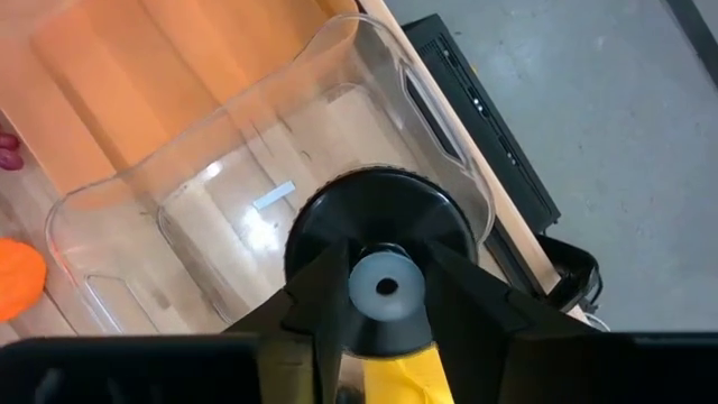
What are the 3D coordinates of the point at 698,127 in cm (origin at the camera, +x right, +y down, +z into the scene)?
(114.9, -24.0, 121.2)

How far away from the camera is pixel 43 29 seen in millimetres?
317

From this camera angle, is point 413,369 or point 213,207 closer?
point 413,369

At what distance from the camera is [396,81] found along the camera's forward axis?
1.032 feet

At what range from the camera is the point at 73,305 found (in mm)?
333

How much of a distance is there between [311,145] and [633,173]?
1.314 m

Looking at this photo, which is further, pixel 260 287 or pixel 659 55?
pixel 659 55

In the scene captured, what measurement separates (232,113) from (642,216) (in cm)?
141.1

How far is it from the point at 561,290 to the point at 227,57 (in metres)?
0.355

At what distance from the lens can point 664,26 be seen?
3.908 feet

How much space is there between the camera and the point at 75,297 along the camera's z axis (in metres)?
0.332

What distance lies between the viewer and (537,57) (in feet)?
3.873

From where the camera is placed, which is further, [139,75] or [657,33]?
[657,33]

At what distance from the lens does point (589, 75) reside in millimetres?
1190

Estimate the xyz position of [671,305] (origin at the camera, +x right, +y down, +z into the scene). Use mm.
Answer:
(1087, 368, 1243)

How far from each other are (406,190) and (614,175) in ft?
4.541

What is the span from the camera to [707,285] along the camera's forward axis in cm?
124.3

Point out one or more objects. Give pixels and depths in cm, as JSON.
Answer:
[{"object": "black lid", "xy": [376, 230], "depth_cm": 12.1}]
